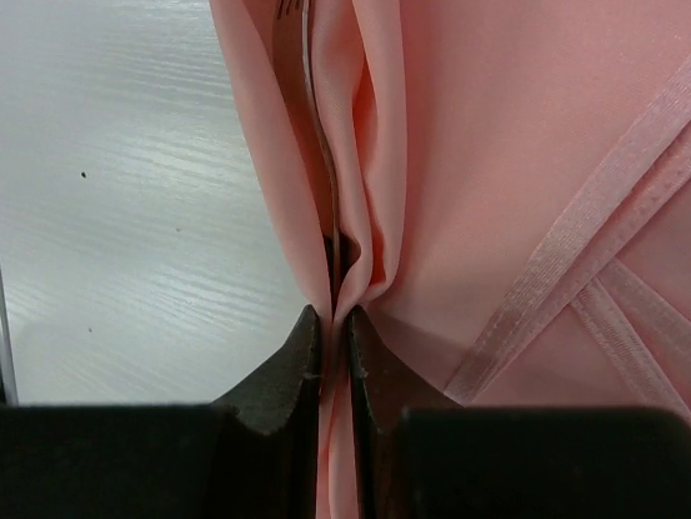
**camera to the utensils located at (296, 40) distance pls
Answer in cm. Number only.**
13.0

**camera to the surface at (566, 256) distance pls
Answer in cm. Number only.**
11.6

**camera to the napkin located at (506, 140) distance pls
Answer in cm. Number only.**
11.8

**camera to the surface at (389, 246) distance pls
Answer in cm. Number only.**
13.0

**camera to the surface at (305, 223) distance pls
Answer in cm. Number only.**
13.8

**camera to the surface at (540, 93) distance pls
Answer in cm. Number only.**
11.2

